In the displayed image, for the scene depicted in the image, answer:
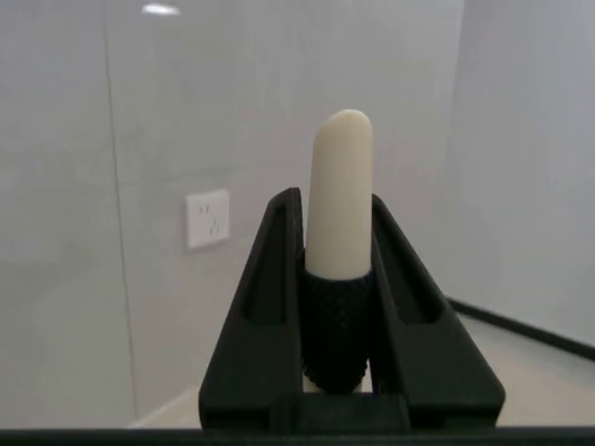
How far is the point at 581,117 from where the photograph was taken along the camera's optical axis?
1049mm

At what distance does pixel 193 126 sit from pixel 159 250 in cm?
18.4

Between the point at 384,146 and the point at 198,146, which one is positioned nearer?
the point at 198,146

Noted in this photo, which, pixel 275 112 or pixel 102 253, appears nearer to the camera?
pixel 102 253

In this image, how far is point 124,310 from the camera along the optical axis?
0.550 metres

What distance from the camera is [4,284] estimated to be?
424 mm

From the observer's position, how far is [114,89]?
1.529ft

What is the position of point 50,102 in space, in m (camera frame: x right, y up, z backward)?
(-0.261, 0.127, -0.420)

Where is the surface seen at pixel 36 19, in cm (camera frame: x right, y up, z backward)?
(-25.5, 20.0, -38.9)

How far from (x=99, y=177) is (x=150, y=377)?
319mm

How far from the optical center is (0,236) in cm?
41.3

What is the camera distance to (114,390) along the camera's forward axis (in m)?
0.560

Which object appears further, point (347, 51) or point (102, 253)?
point (347, 51)

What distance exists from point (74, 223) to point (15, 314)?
0.117 m

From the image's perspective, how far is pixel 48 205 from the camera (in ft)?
1.454

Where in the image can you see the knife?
(341,186)

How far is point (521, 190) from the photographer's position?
1.171 m

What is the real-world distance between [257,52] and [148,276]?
1.222 ft
